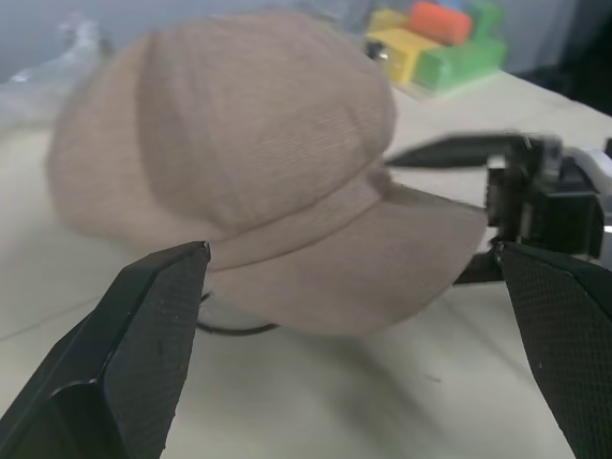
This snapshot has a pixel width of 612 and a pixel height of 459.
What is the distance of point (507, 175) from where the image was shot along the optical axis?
20.2cm

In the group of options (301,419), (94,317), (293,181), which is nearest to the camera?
(94,317)

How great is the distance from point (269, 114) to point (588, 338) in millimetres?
127

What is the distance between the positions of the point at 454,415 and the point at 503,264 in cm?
20.3

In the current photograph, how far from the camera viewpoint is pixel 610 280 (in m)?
0.073

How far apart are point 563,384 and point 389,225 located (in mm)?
120

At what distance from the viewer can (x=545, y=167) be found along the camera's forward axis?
0.612 feet

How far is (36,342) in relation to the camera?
28.6 cm

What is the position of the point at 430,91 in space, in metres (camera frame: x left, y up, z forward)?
(-0.185, 0.206, 0.621)

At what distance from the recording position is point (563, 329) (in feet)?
0.251

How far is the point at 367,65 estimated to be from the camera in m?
0.181

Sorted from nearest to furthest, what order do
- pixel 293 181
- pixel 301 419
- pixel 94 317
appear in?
pixel 94 317, pixel 293 181, pixel 301 419

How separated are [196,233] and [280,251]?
0.116ft

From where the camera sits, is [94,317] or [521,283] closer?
[94,317]

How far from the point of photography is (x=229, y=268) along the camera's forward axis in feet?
0.586

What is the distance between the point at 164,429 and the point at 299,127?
11.9cm

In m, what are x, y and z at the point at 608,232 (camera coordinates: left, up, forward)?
(-0.109, -0.001, 0.148)

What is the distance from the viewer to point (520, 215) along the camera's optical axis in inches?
7.72

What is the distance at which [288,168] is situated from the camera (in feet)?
0.540

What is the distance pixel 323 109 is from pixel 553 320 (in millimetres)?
116

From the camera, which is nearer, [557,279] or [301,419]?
[557,279]

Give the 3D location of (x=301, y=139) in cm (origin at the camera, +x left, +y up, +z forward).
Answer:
(0.2, 3.5, 16.5)

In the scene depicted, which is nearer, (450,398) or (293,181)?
(293,181)
